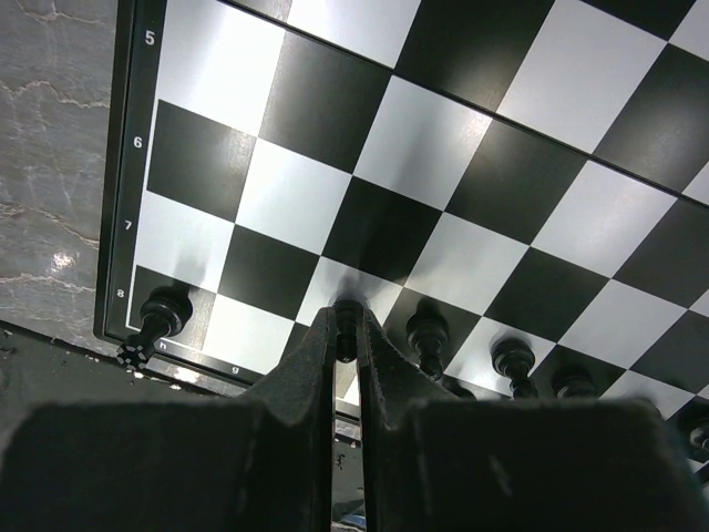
closest to cam between the point at <270, 295> and the point at <556, 78>?
Answer:
The point at <556, 78>.
closest to cam between the point at <644, 365> and the point at <264, 140>?
Answer:
The point at <264, 140>.
closest to cam between the point at <640, 74> and the point at <146, 194>?
Answer:
The point at <640, 74>.
